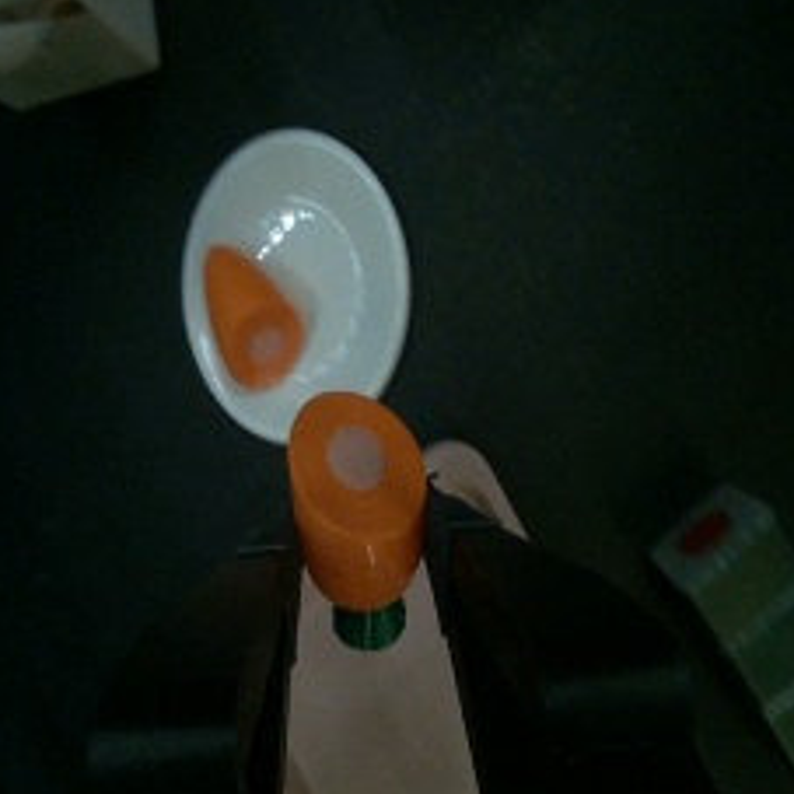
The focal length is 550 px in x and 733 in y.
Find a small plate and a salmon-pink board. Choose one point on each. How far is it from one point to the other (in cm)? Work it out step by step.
Small plate: at (351, 204), depth ≈ 26.2 cm
Salmon-pink board: at (390, 739), depth ≈ 28.7 cm
Difference in the image plane ≈ 20.4 cm
Depth difference = 28.7 - 26.2 = 2.5 cm
Distance = √(difference in the image plane² + depth difference²) = √(20.4² + 2.5²) = 20.6 cm
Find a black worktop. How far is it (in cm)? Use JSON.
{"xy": [599, 302], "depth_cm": 25.7}
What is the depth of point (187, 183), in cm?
27.9
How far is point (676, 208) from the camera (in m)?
0.248
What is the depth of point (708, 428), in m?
0.253
